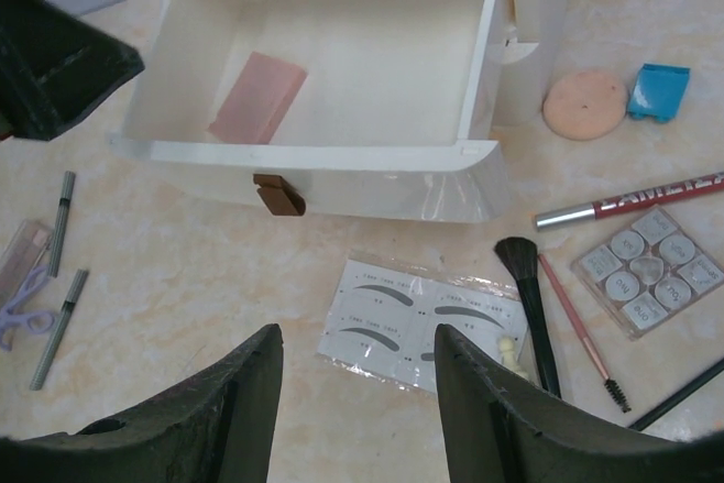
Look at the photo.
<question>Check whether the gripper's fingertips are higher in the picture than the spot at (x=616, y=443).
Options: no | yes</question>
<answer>yes</answer>
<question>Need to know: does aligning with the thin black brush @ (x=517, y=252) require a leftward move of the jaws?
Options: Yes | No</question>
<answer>No</answer>
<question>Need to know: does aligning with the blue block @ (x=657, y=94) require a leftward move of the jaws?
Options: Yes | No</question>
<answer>No</answer>
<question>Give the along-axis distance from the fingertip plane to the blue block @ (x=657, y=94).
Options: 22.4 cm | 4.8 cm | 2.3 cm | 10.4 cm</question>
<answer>22.4 cm</answer>
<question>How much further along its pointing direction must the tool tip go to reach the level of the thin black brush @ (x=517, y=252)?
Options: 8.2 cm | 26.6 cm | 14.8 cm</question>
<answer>14.8 cm</answer>
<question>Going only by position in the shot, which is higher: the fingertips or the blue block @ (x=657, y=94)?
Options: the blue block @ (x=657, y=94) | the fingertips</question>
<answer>the blue block @ (x=657, y=94)</answer>
